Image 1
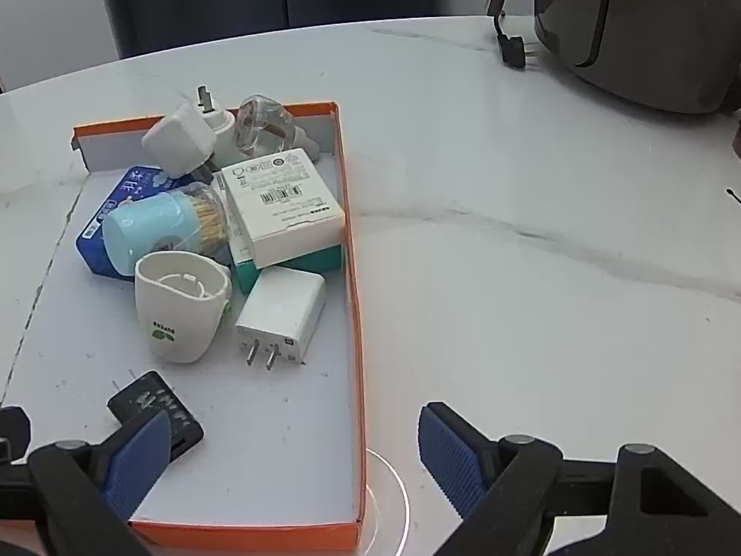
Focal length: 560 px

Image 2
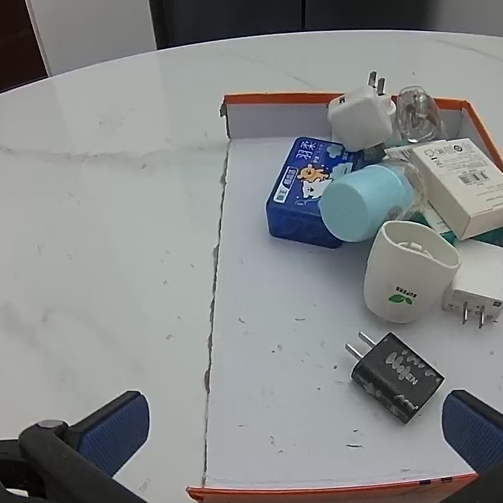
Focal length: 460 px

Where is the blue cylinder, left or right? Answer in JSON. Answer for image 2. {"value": "right"}
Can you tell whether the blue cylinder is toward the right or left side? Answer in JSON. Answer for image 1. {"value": "left"}
